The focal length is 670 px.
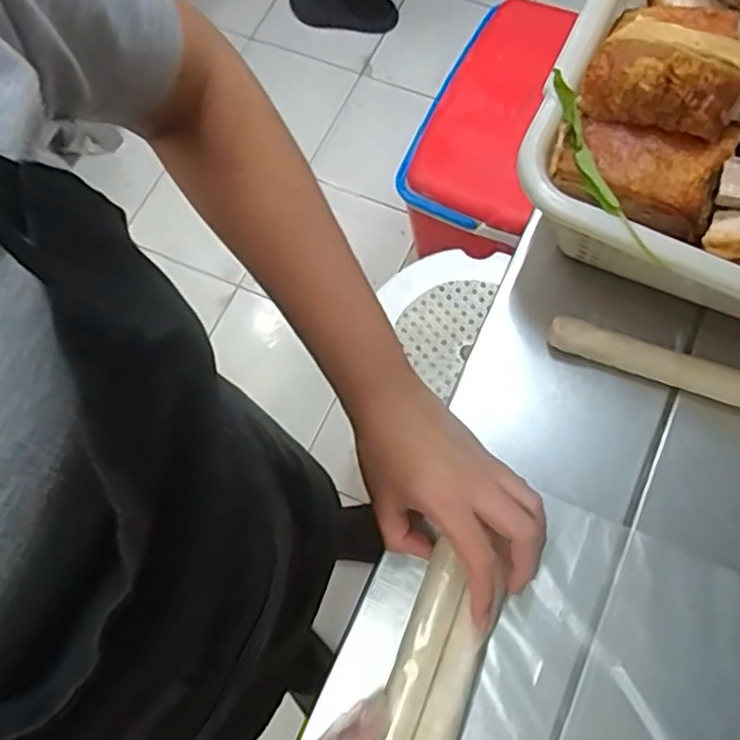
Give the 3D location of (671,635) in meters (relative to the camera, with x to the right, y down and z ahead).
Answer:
(0.193, 0.169, 0.417)

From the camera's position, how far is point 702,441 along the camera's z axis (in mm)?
457

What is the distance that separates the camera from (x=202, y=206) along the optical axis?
0.408m

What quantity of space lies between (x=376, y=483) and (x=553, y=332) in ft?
0.553

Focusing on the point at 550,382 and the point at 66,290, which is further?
the point at 550,382

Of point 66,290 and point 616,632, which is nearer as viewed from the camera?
point 66,290

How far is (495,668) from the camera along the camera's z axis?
42.4 centimetres

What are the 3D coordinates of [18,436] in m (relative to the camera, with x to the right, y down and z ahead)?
(-0.099, 0.019, 0.201)

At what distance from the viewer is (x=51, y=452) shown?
208 millimetres

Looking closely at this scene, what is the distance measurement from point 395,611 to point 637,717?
0.163m

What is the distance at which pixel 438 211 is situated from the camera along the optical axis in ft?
3.506

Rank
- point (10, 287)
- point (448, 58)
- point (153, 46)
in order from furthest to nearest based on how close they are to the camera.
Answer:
point (448, 58) → point (153, 46) → point (10, 287)

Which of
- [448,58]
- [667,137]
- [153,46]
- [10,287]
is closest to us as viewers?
[10,287]

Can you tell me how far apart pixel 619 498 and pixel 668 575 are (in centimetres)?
5.7

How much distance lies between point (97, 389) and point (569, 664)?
343 mm

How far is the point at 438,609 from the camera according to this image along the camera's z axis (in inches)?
16.73

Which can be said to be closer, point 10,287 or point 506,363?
point 10,287

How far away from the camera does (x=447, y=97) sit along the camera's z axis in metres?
1.102

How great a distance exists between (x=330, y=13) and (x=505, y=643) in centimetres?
157.7

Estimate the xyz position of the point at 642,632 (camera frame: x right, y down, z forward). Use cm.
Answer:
(17.5, 16.8, 41.9)

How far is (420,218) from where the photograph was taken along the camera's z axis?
1.094 meters

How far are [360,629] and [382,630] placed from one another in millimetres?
14

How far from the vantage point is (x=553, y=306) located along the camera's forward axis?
511mm
